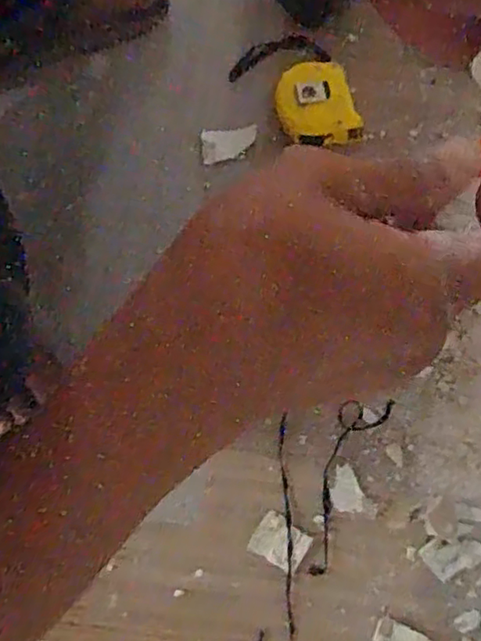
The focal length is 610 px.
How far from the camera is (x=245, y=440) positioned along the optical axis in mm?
582

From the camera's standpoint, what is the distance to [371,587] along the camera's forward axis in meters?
0.535

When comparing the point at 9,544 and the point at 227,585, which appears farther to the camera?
the point at 227,585

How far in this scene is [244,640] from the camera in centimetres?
54.9

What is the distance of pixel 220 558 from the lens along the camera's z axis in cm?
56.5

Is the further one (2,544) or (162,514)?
(162,514)

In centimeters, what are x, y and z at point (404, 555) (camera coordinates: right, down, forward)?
(15.2, 21.3, 53.3)

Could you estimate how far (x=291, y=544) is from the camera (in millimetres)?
553

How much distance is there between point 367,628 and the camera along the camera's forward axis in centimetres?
52.8

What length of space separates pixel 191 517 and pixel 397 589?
0.198 metres

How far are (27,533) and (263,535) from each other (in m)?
0.288

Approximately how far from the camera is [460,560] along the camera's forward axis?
52.3 cm

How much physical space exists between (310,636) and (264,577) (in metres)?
0.064

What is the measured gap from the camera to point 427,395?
564mm

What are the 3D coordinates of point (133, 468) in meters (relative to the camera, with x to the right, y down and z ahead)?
(-0.053, 0.080, 0.345)

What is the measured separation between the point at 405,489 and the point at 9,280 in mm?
375

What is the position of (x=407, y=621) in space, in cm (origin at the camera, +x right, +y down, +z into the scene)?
(15.1, 26.8, 52.3)

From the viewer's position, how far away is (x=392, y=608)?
0.529 m

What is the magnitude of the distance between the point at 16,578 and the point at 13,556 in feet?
0.033
